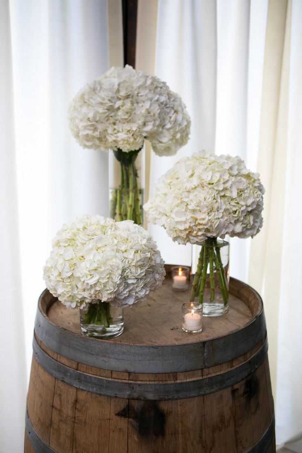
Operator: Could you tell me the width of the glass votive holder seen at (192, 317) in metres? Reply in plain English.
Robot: Around 0.05 m, I'd say.
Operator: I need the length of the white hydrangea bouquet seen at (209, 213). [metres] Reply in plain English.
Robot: I'd guess 0.39 m.
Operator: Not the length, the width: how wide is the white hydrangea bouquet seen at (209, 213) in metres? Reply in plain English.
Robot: Around 0.28 m, I'd say.
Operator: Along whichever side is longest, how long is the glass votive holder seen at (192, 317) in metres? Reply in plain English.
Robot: Maybe 0.08 m.
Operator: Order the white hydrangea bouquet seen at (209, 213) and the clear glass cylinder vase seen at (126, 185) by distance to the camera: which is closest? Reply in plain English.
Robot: I'd say the white hydrangea bouquet.
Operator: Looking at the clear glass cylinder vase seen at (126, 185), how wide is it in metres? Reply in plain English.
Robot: Approximately 0.10 m.
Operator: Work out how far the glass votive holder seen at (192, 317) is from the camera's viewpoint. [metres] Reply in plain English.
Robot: That's 1.60 m.
